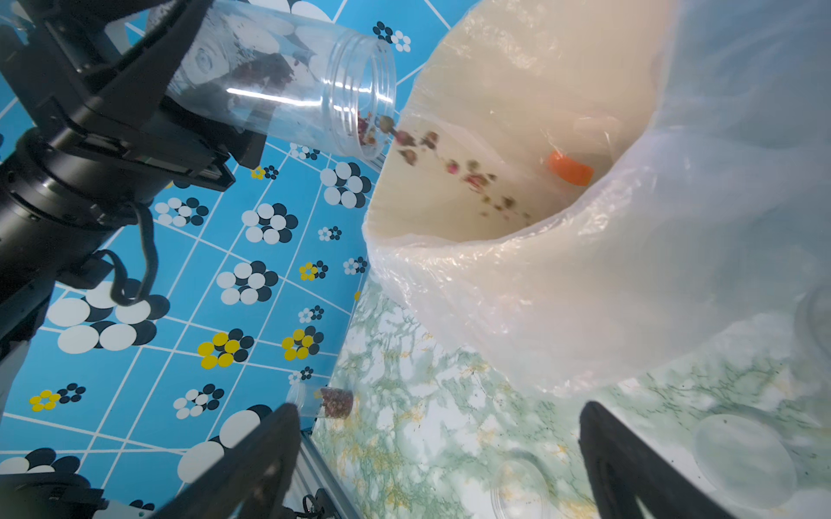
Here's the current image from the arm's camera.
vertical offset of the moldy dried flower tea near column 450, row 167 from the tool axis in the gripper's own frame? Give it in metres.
Up: 0.033 m
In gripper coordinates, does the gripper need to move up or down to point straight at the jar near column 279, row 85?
Up
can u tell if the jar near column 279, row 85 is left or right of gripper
Left
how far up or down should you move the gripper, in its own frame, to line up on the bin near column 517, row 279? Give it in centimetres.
Up: 2.4 cm
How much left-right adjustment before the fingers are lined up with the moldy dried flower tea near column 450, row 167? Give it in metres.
Right: 0.015 m
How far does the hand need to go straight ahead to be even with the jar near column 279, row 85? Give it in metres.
0.129 m
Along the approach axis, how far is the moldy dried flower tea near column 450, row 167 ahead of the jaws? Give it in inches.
8.7 in
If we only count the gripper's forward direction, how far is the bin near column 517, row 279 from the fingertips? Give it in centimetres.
4.3 cm
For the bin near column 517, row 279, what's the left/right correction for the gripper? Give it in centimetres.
Right: 3.5 cm
